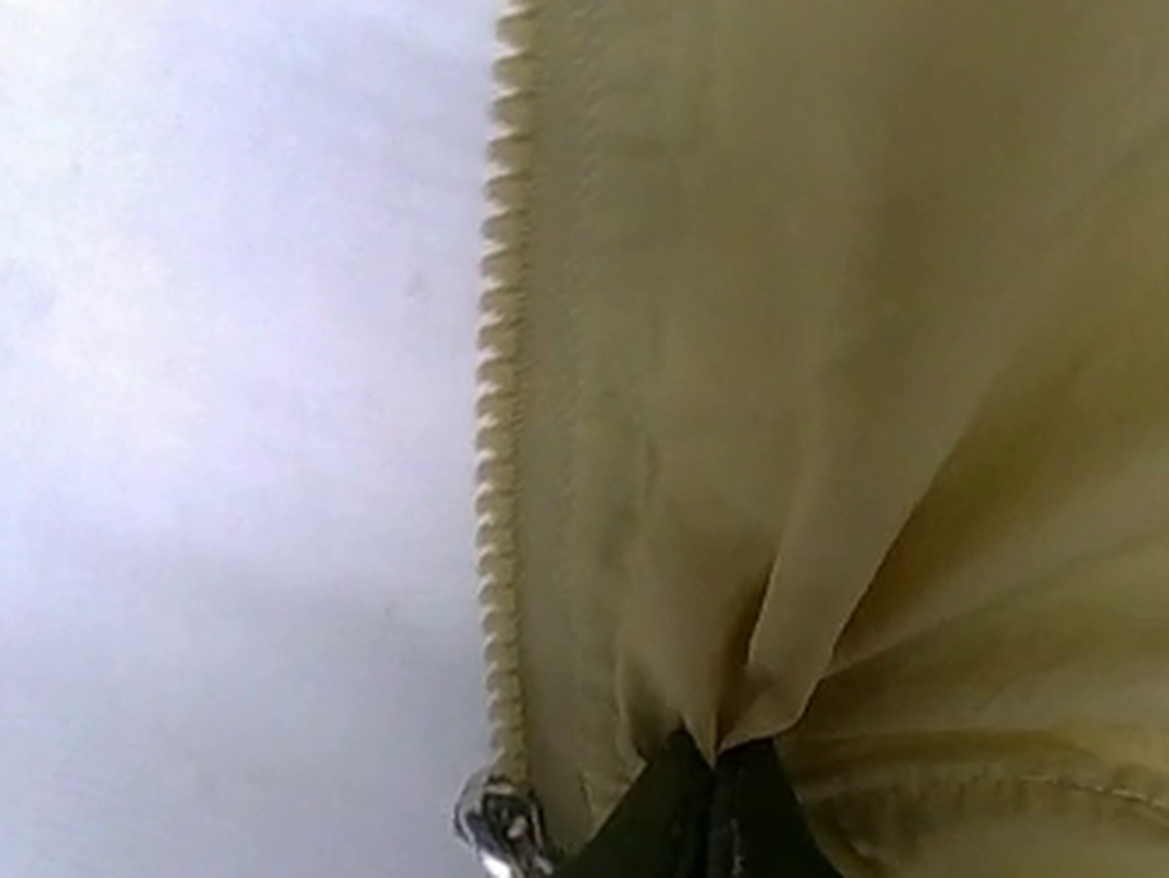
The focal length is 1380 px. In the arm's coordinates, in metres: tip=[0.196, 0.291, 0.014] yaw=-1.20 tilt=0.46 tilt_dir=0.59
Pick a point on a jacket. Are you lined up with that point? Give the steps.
Jacket: at (1163, 281)
Spot straight below the gripper: (720, 767)
Gap right in the picture: about 0.041 m
Gap up in the picture: about 0.054 m
Picture right, in the arm's axes = (cos(yaw), sin(yaw)) = (cos(-1.20), sin(-1.20)) = (0.362, -0.932)
Picture up, in the arm's axes = (-sin(yaw), cos(yaw)) = (0.932, 0.362)
Move = gap right * picture right + gap up * picture up = 0.041 * (0.362, -0.932) + 0.054 * (0.932, 0.362) = (0.065, -0.019) m
New position = tip + move = (0.196, 0.291) + (0.065, -0.019) = (0.261, 0.272) m
Distance to move = sqrt(0.065^2 + (-0.019)^2) = 0.068 m
Lined up (within 0.02 m)? 0.068 >= 0.02, so no
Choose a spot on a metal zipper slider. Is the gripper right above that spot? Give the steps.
Metal zipper slider: at (498, 823)
Spot straight below the gripper: (720, 767)
Gap right in the picture: about -0.026 m
Gap up in the picture: about -0.010 m
Picture right, in the arm's axes = (cos(yaw), sin(yaw)) = (cos(-1.20), sin(-1.20)) = (0.362, -0.932)
Picture up, in the arm's axes = (-sin(yaw), cos(yaw)) = (0.932, 0.362)
Move = gap right * picture right + gap up * picture up = -0.026 * (0.362, -0.932) + (-0.010) * (0.932, 0.362) = (-0.019, 0.021) m
New position = tip + move = (0.196, 0.291) + (-0.019, 0.021) = (0.177, 0.312) m
Distance to move = sqrt((-0.019)^2 + 0.021^2) = 0.028 m
Lined up (within 0.02 m)? 0.028 >= 0.02, so no
